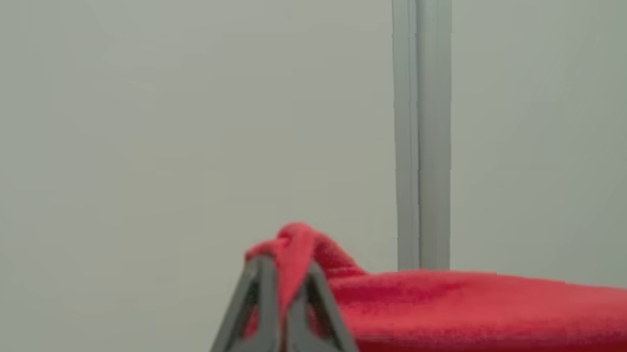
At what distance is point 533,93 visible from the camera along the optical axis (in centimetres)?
60.0

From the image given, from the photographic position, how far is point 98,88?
1.485ft

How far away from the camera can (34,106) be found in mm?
434

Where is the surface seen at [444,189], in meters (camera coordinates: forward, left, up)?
(0.596, -0.150, -0.015)

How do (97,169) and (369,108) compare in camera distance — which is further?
(369,108)

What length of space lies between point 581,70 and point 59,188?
0.566 metres

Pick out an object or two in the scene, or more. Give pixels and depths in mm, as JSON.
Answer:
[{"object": "vertical rail", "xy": [420, 43], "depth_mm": 571}]

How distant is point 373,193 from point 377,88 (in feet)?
0.362

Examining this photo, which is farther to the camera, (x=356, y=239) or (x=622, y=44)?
(x=622, y=44)

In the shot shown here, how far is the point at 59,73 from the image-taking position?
0.440 meters

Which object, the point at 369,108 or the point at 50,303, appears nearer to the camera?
the point at 50,303

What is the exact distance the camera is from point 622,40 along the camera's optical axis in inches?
24.69

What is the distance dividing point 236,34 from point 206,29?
2.8cm

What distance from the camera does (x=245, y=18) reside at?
1.641 feet

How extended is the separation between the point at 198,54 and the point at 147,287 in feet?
0.724

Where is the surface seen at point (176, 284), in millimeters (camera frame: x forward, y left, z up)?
(488, 130, -103)

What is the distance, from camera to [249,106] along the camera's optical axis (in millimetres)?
507

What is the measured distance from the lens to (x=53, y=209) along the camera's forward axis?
17.49 inches
